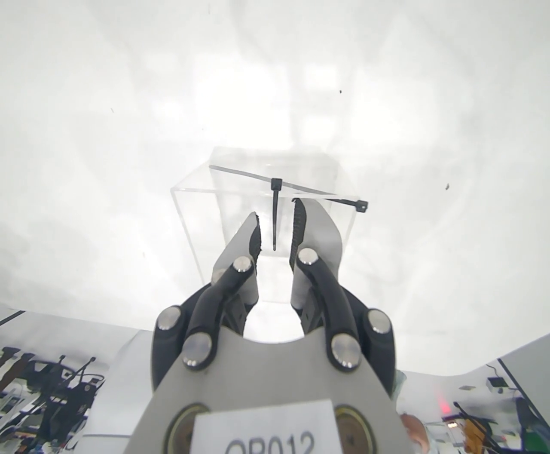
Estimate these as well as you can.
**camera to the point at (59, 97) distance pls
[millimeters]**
114 millimeters

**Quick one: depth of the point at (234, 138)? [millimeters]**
120 millimeters

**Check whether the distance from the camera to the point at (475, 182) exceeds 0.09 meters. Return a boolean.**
True

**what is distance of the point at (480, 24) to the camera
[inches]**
3.3 inches

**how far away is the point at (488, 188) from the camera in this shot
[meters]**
0.125 meters

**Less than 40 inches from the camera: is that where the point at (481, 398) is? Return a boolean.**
False

